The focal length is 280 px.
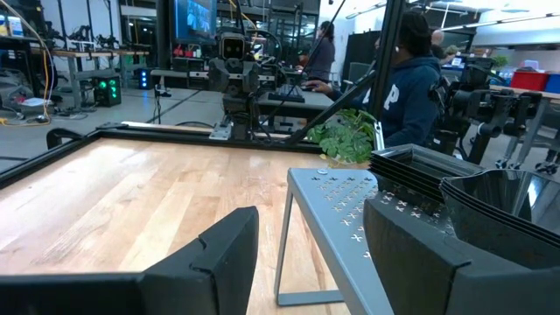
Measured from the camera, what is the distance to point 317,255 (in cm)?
38.4

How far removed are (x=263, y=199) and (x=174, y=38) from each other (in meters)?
0.878

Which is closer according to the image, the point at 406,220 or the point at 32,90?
the point at 406,220

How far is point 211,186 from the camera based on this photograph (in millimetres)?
546

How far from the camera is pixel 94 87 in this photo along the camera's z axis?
4.391 metres

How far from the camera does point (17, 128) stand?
3.204 m

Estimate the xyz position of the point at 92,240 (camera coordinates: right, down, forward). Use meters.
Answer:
(-0.248, 0.104, 0.367)

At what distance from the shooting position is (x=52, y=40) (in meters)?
3.759

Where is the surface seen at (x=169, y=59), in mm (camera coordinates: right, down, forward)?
(-461, -414, 1151)

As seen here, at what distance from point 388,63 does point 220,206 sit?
0.562 meters

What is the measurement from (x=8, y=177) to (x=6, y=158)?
9.226 feet

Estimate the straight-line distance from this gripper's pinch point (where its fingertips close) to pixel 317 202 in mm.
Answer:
97

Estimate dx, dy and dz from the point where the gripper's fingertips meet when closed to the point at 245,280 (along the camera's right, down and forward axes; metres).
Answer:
(-0.021, 0.017, -0.025)

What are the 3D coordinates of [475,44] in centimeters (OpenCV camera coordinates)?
(282.4, -169.8, 409.7)

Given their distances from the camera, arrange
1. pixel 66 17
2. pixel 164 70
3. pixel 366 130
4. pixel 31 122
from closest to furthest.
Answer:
pixel 366 130, pixel 164 70, pixel 31 122, pixel 66 17

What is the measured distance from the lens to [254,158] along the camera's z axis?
0.710m

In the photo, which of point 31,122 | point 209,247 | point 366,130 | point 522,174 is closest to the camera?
point 209,247

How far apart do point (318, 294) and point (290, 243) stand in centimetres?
9.5

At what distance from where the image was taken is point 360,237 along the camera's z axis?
0.167m

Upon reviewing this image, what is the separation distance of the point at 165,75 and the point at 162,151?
1.912 feet

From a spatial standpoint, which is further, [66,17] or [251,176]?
[66,17]

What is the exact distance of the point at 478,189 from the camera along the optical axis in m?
0.190

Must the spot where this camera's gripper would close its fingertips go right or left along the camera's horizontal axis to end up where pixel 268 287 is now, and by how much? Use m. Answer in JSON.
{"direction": "left", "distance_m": 0.026}

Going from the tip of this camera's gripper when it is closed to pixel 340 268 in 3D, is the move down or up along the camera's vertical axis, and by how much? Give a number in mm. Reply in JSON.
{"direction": "down", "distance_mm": 36}

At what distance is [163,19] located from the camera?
1088mm

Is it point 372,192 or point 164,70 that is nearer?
point 372,192

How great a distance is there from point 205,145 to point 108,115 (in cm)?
398.4
